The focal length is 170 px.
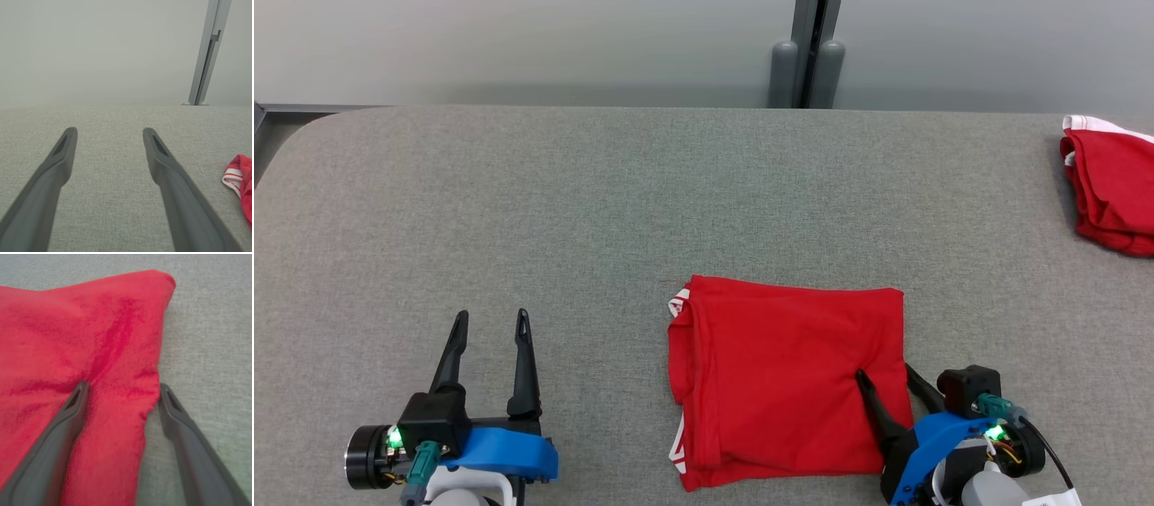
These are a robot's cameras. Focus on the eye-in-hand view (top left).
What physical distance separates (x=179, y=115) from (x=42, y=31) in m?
0.579

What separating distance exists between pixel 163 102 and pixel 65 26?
1.572 ft

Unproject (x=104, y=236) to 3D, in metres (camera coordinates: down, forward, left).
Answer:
(0.107, 0.165, 0.020)

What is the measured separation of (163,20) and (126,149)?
51.0 centimetres

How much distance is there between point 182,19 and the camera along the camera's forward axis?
566 mm

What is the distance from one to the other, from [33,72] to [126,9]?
0.439m

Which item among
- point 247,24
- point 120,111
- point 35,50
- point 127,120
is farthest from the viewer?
point 35,50

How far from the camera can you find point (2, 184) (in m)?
0.214

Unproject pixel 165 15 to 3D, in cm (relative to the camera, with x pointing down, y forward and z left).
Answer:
(-36.9, 56.1, -13.2)

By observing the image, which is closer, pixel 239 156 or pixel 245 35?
pixel 239 156

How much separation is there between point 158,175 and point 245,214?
0.155 meters

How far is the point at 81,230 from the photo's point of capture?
0.169 m

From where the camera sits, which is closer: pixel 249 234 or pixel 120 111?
pixel 249 234

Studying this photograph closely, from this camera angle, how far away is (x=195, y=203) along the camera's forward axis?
0.207ft

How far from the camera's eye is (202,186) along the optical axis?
0.699 feet

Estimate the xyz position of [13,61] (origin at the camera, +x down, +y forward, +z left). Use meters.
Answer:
(-0.267, 0.655, 0.461)

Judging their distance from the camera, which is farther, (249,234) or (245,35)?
(245,35)

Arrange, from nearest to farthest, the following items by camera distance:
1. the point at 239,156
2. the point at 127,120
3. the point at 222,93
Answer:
the point at 239,156 < the point at 127,120 < the point at 222,93

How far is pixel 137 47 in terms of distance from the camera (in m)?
0.617

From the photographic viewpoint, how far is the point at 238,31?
581 millimetres

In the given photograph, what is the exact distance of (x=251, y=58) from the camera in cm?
62.9

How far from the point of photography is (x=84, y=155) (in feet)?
0.848

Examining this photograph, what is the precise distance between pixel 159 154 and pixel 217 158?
0.206m
